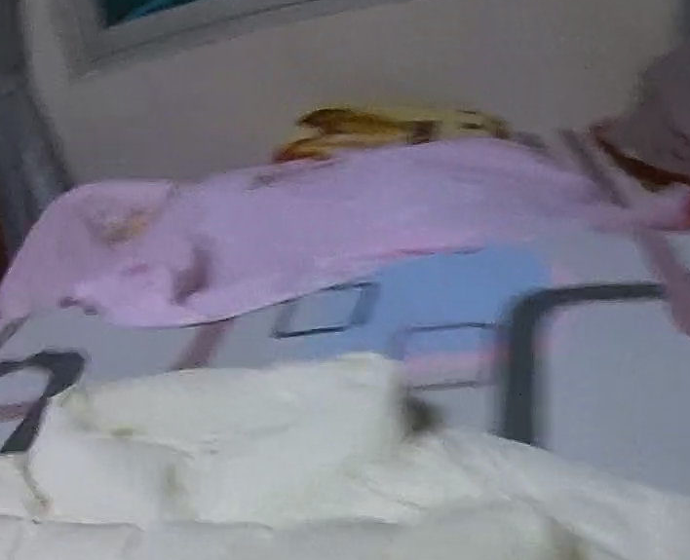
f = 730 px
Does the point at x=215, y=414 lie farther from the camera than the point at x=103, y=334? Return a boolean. false
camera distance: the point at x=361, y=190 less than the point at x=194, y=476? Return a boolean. false
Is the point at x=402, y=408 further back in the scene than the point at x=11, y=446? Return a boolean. false
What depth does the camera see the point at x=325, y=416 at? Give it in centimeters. about 33.8 cm
